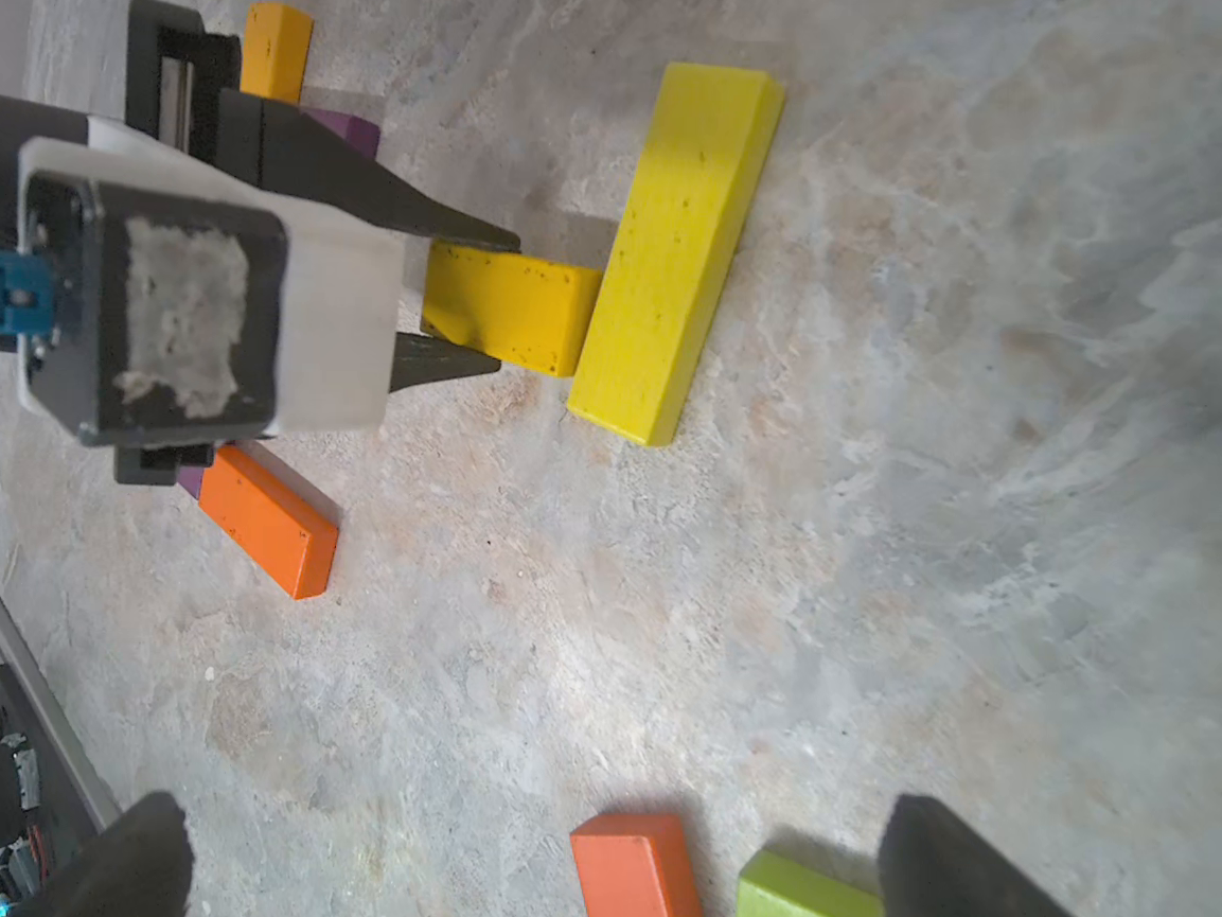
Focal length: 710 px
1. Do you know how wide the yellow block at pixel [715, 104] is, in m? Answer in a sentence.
Width-wise, the yellow block at pixel [715, 104] comes in at 0.03 m.
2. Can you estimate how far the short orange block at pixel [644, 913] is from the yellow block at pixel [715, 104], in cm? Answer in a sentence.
The real-world distance between the yellow block at pixel [715, 104] and the short orange block at pixel [644, 913] is approximately 20 cm.
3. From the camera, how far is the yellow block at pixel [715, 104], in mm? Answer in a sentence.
In this image, the depth of the yellow block at pixel [715, 104] is roughly 182 mm.
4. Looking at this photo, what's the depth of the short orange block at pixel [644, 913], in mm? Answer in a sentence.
The short orange block at pixel [644, 913] appears at a camera distance of 189 mm.
